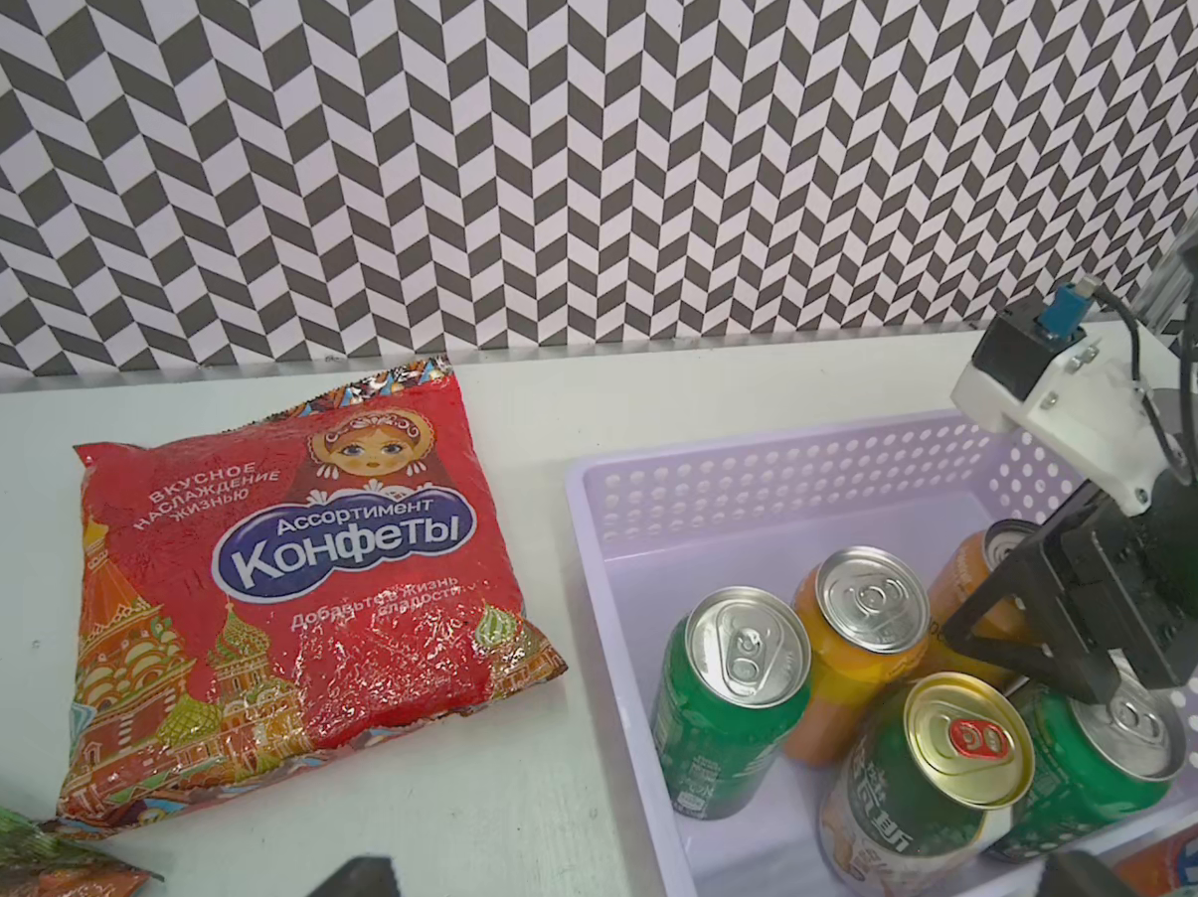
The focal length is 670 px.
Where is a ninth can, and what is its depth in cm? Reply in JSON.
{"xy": [937, 765], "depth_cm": 27.1}
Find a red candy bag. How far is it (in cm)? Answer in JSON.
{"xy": [300, 616], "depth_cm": 32.8}
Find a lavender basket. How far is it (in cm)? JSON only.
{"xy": [704, 517], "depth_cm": 45.1}
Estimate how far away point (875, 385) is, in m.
0.618
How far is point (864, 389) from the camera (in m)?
0.613
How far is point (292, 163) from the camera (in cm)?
43.2
